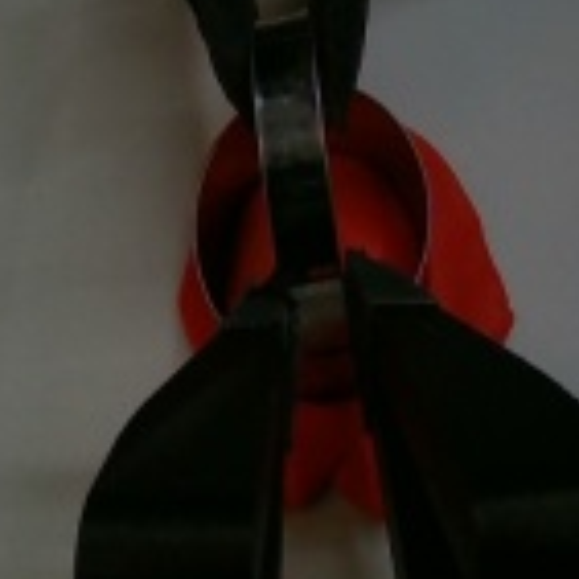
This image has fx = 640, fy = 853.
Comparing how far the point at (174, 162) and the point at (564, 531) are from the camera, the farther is the point at (174, 162).
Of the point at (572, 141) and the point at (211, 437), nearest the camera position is the point at (211, 437).
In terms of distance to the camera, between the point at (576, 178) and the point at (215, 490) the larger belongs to the point at (576, 178).
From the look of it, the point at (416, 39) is 192 millimeters from the camera.
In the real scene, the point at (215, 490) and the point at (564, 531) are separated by 39 millimeters, point to point.
